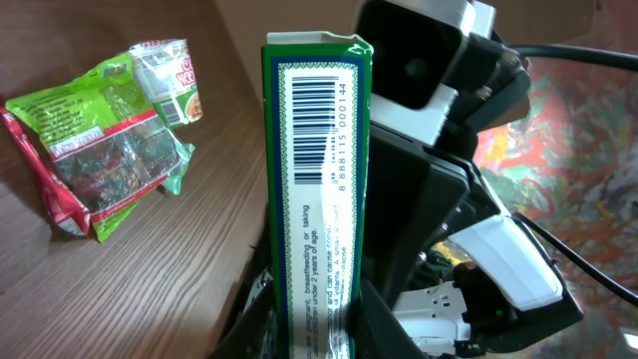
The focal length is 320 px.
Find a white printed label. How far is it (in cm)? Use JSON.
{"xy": [320, 96], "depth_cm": 6.6}
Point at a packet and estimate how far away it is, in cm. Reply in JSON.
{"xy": [162, 65], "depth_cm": 40.4}
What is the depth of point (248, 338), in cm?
6.2
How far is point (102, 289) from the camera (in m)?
0.33
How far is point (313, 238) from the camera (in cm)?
7.4
